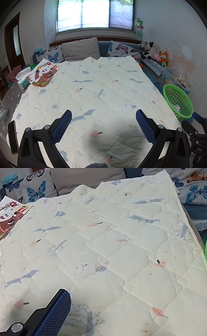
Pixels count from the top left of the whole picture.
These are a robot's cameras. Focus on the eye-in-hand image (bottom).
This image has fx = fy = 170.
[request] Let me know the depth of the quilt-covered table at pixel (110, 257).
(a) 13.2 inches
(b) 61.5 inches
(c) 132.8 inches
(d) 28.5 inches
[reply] a
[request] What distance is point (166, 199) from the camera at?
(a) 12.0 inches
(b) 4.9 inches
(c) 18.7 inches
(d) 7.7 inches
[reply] c
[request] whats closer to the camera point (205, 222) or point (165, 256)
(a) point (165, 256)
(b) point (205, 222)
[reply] a
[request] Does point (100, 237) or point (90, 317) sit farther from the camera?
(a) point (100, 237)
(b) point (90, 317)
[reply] a
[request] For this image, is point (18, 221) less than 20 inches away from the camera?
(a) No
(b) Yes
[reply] a
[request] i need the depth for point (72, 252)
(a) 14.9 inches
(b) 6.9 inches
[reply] a
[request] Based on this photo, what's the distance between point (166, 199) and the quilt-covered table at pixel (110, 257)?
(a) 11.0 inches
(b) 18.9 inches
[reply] a
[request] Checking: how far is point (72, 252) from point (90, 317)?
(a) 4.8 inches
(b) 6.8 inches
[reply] b
